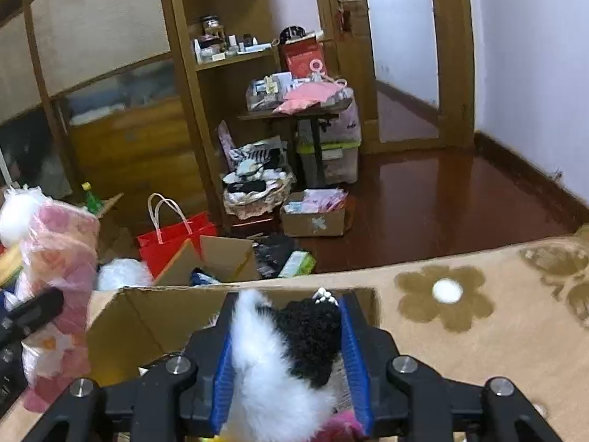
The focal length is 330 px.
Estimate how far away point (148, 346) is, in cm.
31.1
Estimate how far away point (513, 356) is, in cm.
25.2
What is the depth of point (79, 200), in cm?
138.1
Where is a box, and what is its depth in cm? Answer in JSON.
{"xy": [228, 260], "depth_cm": 86.5}
